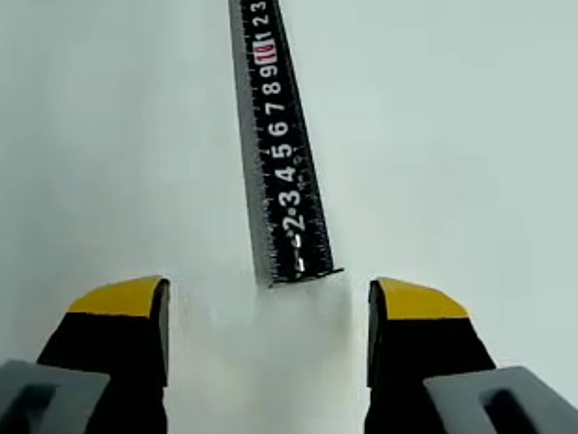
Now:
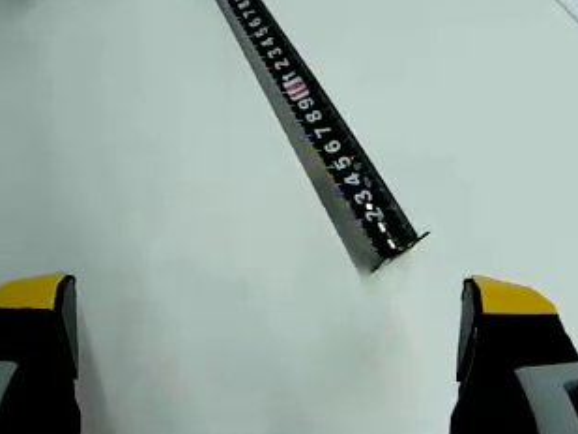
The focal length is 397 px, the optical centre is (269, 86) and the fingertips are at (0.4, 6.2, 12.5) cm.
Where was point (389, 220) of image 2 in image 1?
[309, 235]
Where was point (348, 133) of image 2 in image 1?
[300, 120]
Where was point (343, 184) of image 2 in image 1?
[271, 176]
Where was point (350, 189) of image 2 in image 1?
[277, 185]
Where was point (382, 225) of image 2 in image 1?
[299, 238]
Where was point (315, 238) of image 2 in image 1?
[223, 226]
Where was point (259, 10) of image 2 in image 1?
out of view
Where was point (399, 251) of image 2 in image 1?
[306, 277]
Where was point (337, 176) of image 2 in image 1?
[268, 165]
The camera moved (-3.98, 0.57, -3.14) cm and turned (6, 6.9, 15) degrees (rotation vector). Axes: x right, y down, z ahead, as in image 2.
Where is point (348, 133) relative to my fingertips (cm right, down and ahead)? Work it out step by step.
Same point in image 1: (300, 120)
Lens distortion: small
Without the rotation = (300, 120) rotated by (-6, -6.9, -15) degrees = (266, 159)
Disparity in x = 266 − 348 = -82 px
Pixels from centre = 266 − 269 = -3 px
Depth = (focal length × move right − pixels from centre × move ahead) ÷ disparity = (397 × (-3.98) − (-3) × (-3.14)) ÷ (-82) = (-1580.06 − 9.42) ÷ (-82) = -1589.48 ÷ (-82) = 19.4 cm
Right of the camera = (x − centre x) × depth ÷ focal length = (348 − 269) × 19.4 ÷ 397 = 3.9 cm
Down from the camera = (y − centre y) × depth ÷ focal length = (133 − 86) × 19.4 ÷ 397 = 2.3 cm
Offset = (right, down, depth) − fingertips = (3.9, 2.3, 19.4) − (0.4, 6.2, 12.5) = (3.5, -3.9, 6.9) cm
Between the fingers? no
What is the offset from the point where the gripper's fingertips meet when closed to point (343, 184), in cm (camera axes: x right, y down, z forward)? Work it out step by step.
Same point in image 1: (271, 176)
Lens distortion: small
Without the rotation = (271, 176) rotated by (-6, -6.9, -15) degrees = (252, 223)
Disparity in x = 252 − 343 = -91 px
Pixels from centre = 252 − 269 = -17 px
Depth = (focal length × move right − pixels from centre × move ahead) ÷ disparity = (397 × (-3.98) − (-17) × (-3.14)) ÷ (-91) = (-1580.06 − 53.38) ÷ (-91) = -1633.44 ÷ (-91) = 17.9 cm
Right of the camera = (x − centre x) × depth ÷ focal length = (343 − 269) × 17.9 ÷ 397 = 3.3 cm
Down from the camera = (y − centre y) × depth ÷ focal length = (184 − 86) × 17.9 ÷ 397 = 4.4 cm
Offset = (right, down, depth) − fingertips = (3.3, 4.4, 17.9) − (0.4, 6.2, 12.5) = (2.9, -1.8, 5.4) cm
Between the fingers? no
